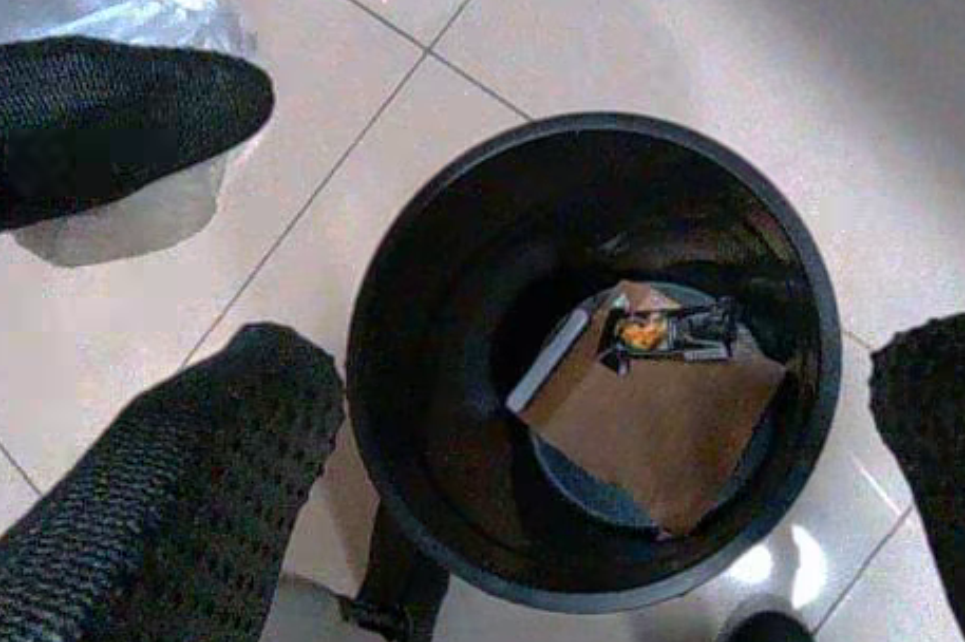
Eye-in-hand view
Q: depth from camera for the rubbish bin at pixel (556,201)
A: Looks like 20.5 in.
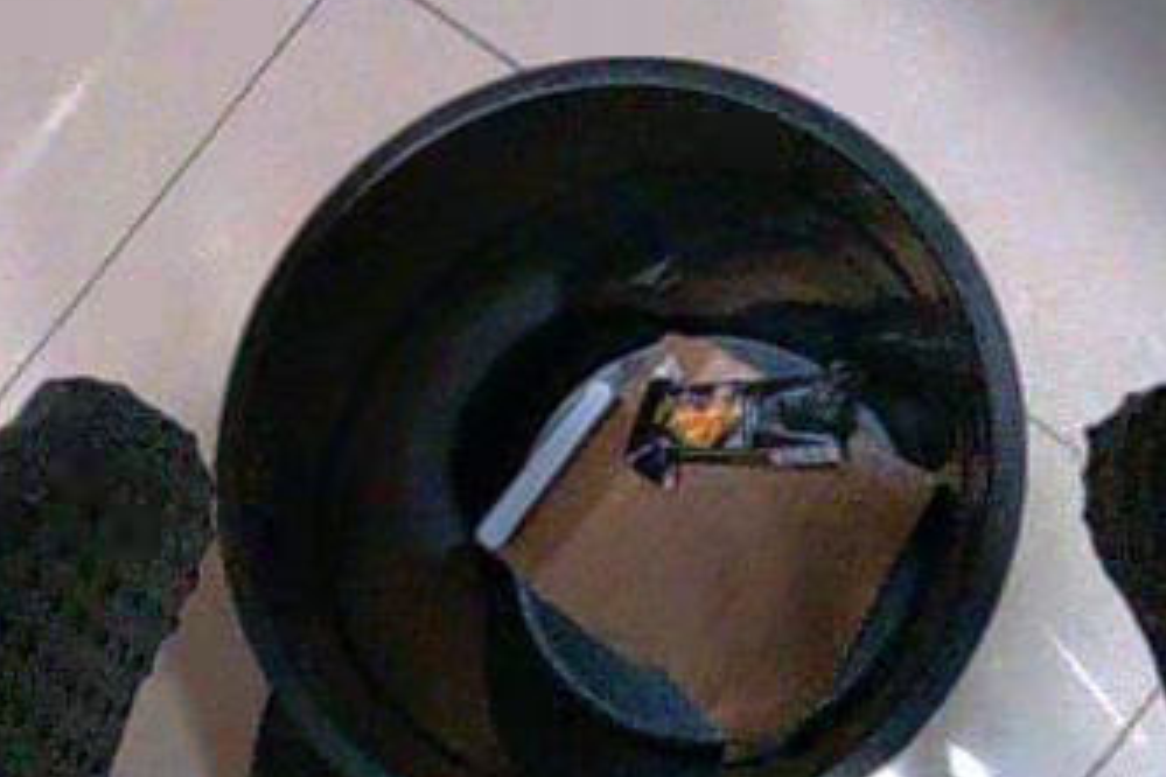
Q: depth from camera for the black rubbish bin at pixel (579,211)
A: Looks like 21.4 in.
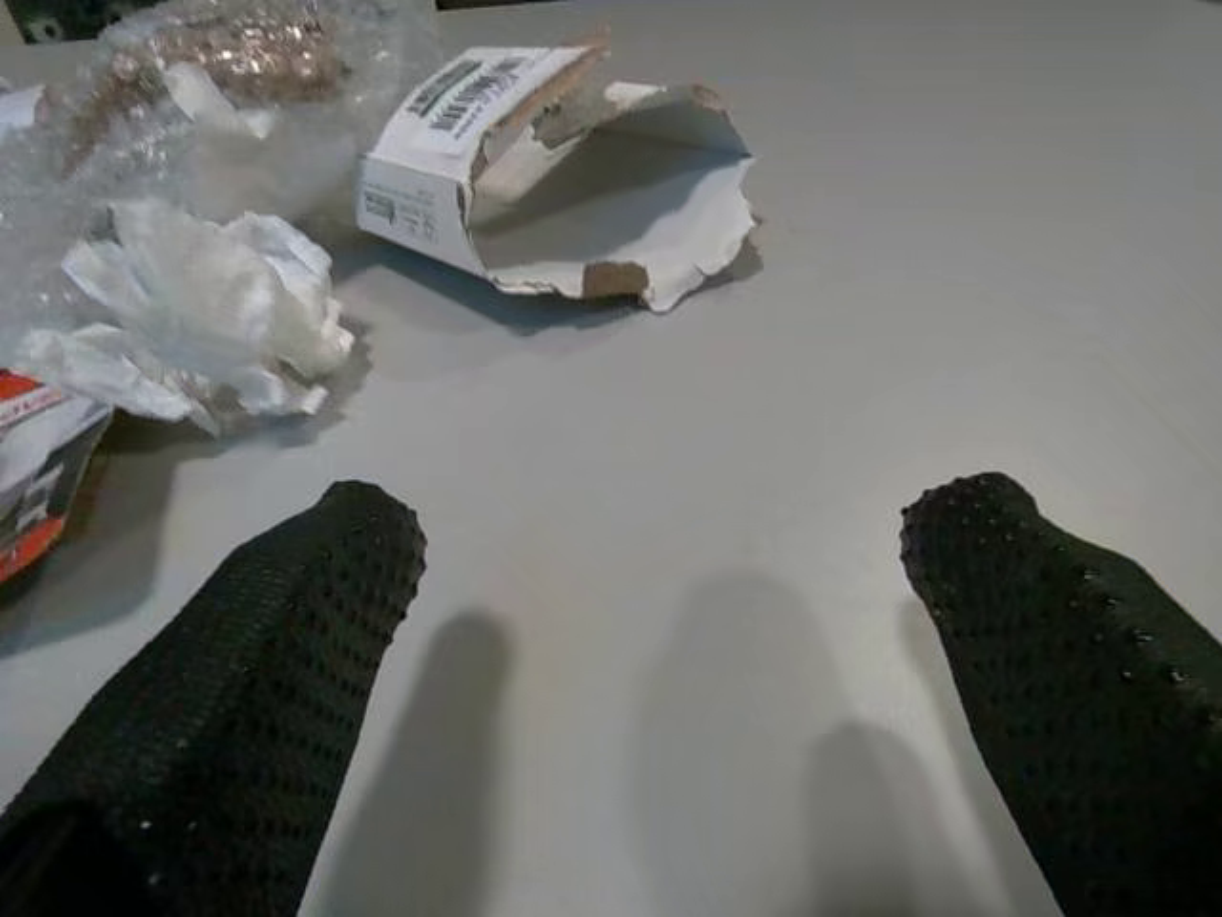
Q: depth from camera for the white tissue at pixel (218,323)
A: Looks like 6.4 in.
